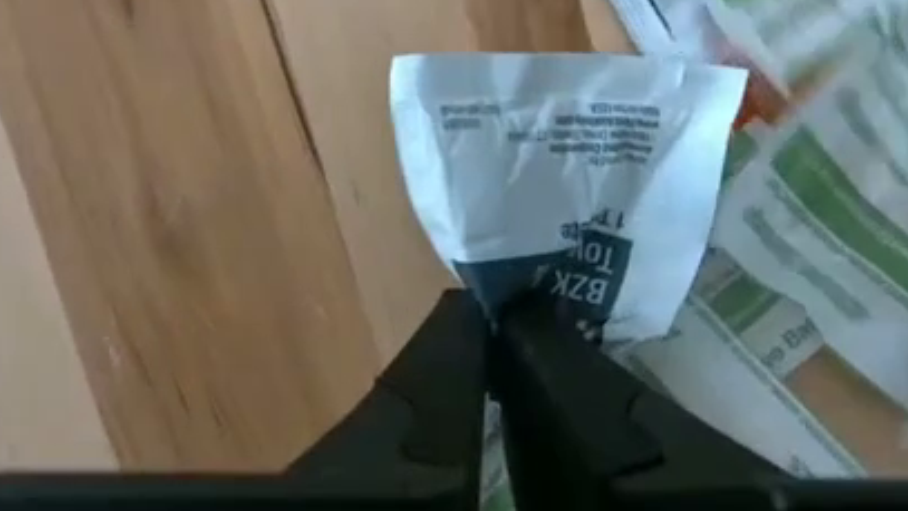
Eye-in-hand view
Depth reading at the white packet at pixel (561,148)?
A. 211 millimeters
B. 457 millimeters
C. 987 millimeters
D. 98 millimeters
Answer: D.
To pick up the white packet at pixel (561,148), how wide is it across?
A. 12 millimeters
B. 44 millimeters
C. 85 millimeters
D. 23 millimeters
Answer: B.
